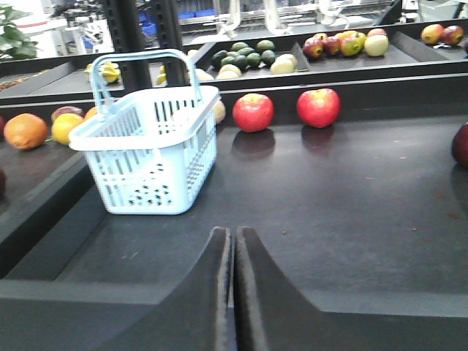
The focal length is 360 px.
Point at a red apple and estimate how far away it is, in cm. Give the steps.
Pixel: (317, 105)
Edge pixels: (297, 108), (339, 108)
Apparent size = 339 - 297 = 42 px
True size ≈ 9.7 cm
Distance = focal length × true size / apparent size = 360 × 9.7 / 42 = 83.1 cm
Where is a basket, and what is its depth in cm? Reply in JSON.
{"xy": [148, 142], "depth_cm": 51.2}
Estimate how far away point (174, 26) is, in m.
0.99
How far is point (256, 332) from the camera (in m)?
0.06
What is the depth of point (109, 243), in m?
0.56
